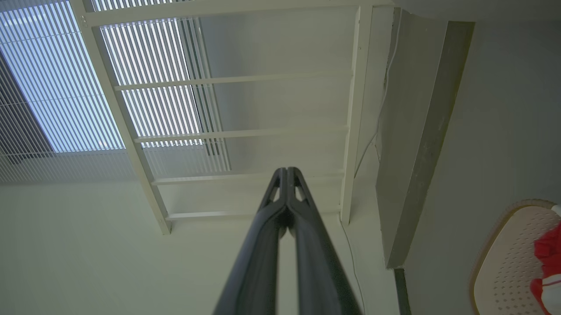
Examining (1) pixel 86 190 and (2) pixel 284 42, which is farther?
(1) pixel 86 190

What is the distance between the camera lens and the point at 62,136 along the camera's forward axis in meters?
1.118

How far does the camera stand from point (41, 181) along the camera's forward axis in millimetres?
1194

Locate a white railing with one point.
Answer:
[236, 79]

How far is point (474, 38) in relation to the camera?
503 millimetres

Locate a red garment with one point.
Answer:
[550,254]

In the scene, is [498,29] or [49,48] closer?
[498,29]

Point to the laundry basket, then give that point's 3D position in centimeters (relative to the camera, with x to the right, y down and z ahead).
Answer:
(504,267), at (40.2, 19.8, 35.9)

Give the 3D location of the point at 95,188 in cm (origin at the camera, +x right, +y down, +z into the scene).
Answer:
(-101.6, 17.6, 115.2)

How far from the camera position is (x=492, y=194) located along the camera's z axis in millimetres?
489

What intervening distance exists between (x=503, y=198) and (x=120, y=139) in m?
1.516

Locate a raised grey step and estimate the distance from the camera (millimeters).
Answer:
(420, 144), 652 millimeters

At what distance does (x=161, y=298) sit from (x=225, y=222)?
0.419 metres

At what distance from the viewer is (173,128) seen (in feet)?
3.143

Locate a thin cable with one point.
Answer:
(383, 102)

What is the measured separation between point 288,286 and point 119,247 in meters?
0.836

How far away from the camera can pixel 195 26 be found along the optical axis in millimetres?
783

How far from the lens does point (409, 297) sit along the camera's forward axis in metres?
0.889

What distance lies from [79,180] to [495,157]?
1798 mm

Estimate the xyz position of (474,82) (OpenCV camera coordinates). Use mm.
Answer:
(490, -189, 519)

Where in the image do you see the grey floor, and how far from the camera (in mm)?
(504,109), 446 mm

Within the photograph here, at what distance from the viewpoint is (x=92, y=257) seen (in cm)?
101.1

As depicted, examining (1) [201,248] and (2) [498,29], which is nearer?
(2) [498,29]
